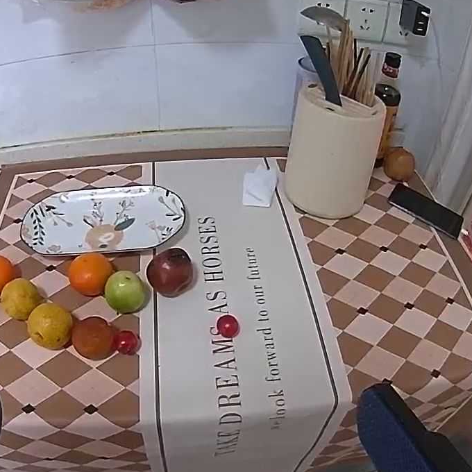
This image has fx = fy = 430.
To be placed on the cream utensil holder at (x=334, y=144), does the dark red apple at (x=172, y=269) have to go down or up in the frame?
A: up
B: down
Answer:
A
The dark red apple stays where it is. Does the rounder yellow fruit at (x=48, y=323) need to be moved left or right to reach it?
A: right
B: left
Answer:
A
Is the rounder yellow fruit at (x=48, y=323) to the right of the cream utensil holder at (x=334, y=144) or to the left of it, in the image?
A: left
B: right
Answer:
A
